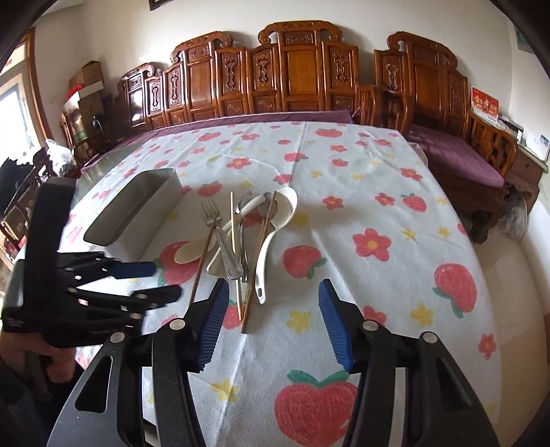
Query: How far from the camera would you say the table seen at (395,275) is, in inches? No need to be exact. Digits only.
Result: 9
Query: Which sits in front relative to the camera, the cream spoon seen at (189,253) or the metal fork seen at (211,215)?
Result: cream spoon
Query: Estimate the true distance between the metal fork seen at (211,215) and the cream spoon seen at (189,253). Give it in inches. No need to be exact. Digits only.
Result: 3
Query: Guess how far pixel (237,308) is from the lens. Give it in inches. No need to be exact. Digits only.
Result: 9
Query: Camera distance of pixel (238,106), in inches? No need to be exact. Digits only.
Result: 47
Query: Given pixel (216,363) and the empty metal tray seen at (134,206), return the one closer to the camera.
Result: pixel (216,363)
Query: Pixel (385,322) or pixel (176,219), which one's closer?
Result: pixel (385,322)
